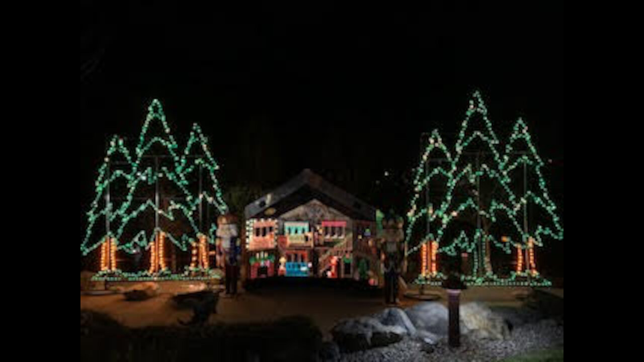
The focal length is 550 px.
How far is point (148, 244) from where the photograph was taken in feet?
39.8

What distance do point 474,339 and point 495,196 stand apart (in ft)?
19.0

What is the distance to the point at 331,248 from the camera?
11469 mm

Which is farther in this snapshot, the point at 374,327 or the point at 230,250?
the point at 230,250

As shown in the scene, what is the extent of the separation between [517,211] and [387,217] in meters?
5.26

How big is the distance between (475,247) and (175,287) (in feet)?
21.7

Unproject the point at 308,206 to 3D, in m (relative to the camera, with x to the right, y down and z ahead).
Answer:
(-0.28, 0.54, 11.59)

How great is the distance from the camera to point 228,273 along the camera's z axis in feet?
33.4

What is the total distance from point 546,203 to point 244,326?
9694 millimetres

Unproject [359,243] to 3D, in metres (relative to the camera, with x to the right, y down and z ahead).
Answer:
(0.77, 1.27, 11.23)

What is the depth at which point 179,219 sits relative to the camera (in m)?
13.9

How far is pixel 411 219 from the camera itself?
10953 millimetres

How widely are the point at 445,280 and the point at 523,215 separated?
8030 mm

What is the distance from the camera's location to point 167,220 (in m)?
13.2

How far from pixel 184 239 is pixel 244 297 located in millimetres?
2791

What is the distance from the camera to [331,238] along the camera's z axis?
11578 millimetres

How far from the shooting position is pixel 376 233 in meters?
11.0

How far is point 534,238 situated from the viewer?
1248 centimetres

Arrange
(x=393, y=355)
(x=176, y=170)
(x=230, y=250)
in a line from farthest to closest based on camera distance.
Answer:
1. (x=176, y=170)
2. (x=230, y=250)
3. (x=393, y=355)

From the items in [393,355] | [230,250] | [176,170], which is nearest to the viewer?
[393,355]

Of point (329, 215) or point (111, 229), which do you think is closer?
point (329, 215)

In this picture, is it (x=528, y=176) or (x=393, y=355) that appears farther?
(x=528, y=176)

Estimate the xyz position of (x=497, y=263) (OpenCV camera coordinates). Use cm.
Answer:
(437, 206, 1370)
